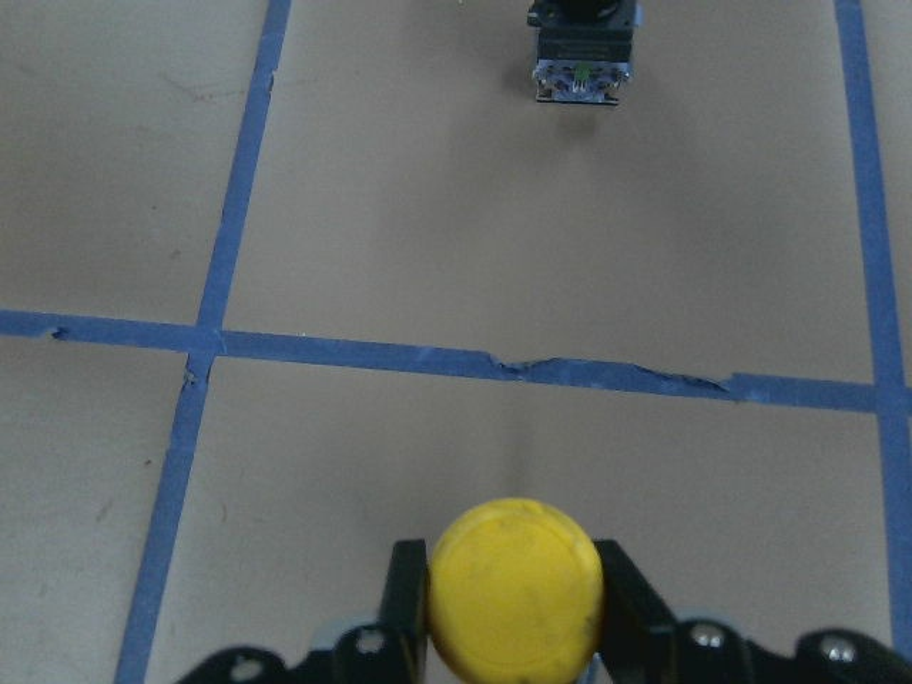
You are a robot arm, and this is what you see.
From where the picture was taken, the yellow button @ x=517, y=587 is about 135 mm away.
